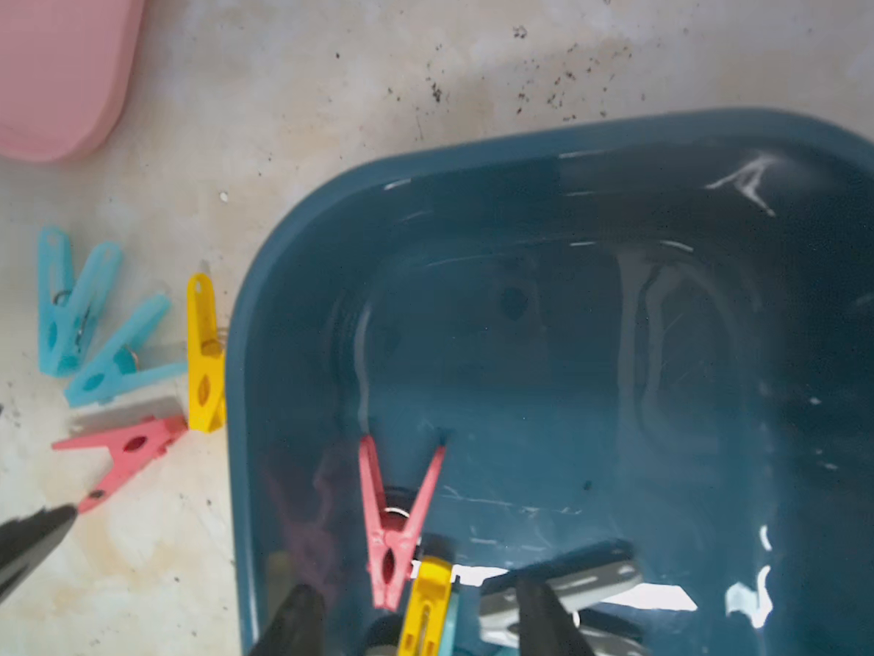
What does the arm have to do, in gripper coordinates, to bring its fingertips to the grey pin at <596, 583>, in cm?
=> Move 5.7 cm right, 6.8 cm down and 4.9 cm forward.
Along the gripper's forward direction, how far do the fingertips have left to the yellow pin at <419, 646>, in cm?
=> Something like 4.3 cm.
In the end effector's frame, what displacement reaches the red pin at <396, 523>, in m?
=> In the end effector's own frame, reaching the red pin at <396, 523> takes a move of 0.012 m left, 0.062 m down and 0.066 m forward.
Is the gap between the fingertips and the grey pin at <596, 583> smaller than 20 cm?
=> yes
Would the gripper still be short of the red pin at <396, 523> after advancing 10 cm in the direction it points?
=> no
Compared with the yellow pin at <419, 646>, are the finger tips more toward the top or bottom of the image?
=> The finger tips are closer to the top edge than the yellow pin at <419, 646>.
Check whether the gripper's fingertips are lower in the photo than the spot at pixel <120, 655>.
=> No.
